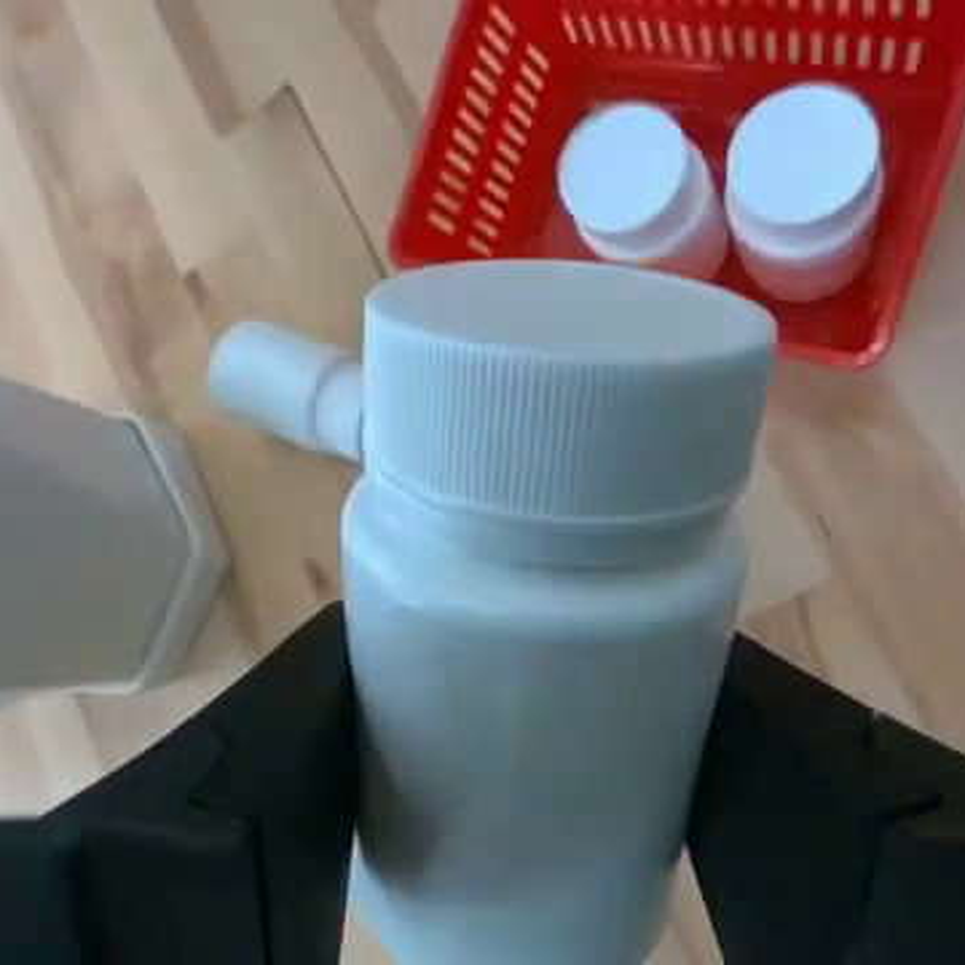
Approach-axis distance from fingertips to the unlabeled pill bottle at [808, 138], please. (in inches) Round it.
5 inches.

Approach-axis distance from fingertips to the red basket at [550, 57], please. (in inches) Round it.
10 inches.

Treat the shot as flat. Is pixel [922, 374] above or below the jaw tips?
Above.

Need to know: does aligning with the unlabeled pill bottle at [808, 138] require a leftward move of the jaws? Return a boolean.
False

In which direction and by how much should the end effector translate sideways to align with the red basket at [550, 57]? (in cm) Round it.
Right by 3 centimeters.

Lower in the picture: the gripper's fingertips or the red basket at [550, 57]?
The gripper's fingertips.

